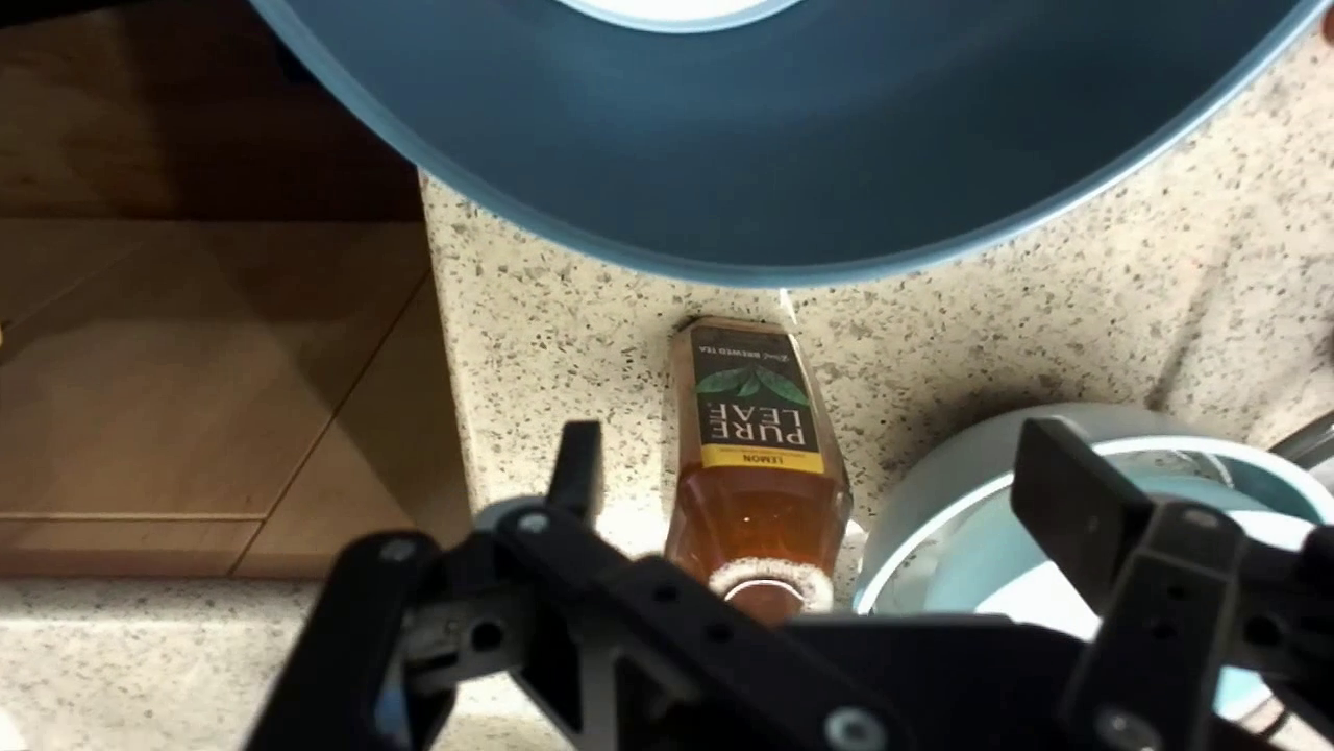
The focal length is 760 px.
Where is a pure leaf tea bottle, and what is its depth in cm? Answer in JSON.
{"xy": [762, 481], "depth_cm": 26.1}
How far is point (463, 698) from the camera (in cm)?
51.1
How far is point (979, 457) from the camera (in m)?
0.33
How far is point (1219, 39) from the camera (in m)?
0.20
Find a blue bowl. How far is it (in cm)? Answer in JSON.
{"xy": [826, 144], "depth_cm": 25.0}
